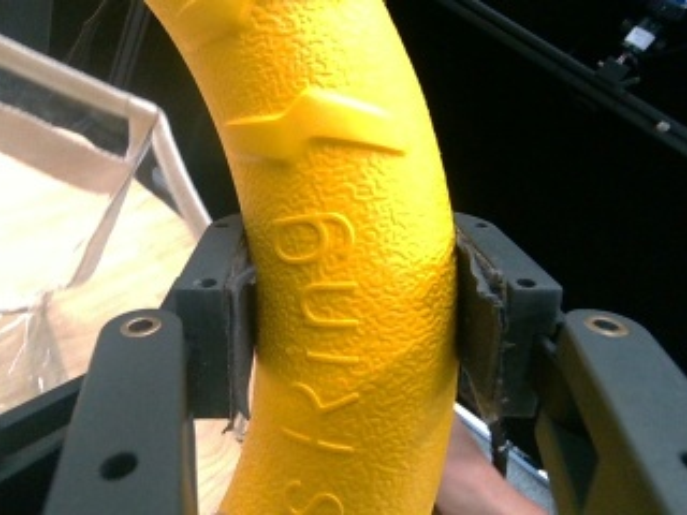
Is pixel (67, 312) nearer to the camera than pixel (475, 340), or the other way round? Reply in plain English.
=> Pixel (475, 340), I think.
From the camera, how far is pixel (127, 247)? Reply in plain English.
=> The camera is 43.8 centimeters from pixel (127, 247).
please estimate depth for pixel (576, 329)
Reply in plain English.
=> Somewhere near 7.5 centimeters.
depth from camera for pixel (288, 215)
Reply in plain English.
=> It's 8.4 centimeters away.
If you measured from the camera, would pixel (305, 430) or pixel (147, 361) be closer? Reply in plain English.
=> Pixel (147, 361) is closer to the camera.
